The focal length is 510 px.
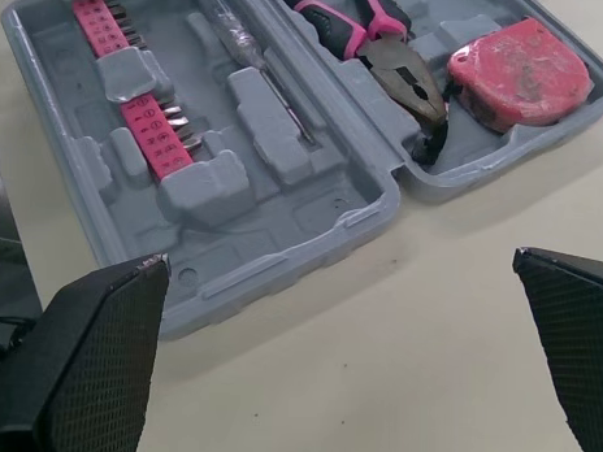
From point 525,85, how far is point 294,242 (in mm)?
131

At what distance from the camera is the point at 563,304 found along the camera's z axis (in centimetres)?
8.4

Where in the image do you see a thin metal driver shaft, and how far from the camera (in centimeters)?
(247,35), 25.9 centimeters

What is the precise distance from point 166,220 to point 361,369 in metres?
0.098

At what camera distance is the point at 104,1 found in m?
0.263

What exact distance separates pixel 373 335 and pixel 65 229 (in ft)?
0.449

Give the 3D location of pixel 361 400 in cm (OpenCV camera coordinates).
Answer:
(2.2, 6.5, 19.0)

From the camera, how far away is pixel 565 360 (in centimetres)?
8.5

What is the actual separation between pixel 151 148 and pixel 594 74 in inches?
8.37

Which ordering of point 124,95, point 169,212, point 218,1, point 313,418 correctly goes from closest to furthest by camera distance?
1. point 313,418
2. point 169,212
3. point 124,95
4. point 218,1

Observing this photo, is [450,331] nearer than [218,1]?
Yes

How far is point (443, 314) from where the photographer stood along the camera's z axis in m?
0.208

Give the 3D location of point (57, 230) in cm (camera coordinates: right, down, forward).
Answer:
(-10.4, 0.2, 21.7)

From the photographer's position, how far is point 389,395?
19.2cm

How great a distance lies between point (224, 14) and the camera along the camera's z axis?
0.868 feet

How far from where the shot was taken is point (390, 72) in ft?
0.811

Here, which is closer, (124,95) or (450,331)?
(450,331)

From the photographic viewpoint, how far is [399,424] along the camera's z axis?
18.7 cm
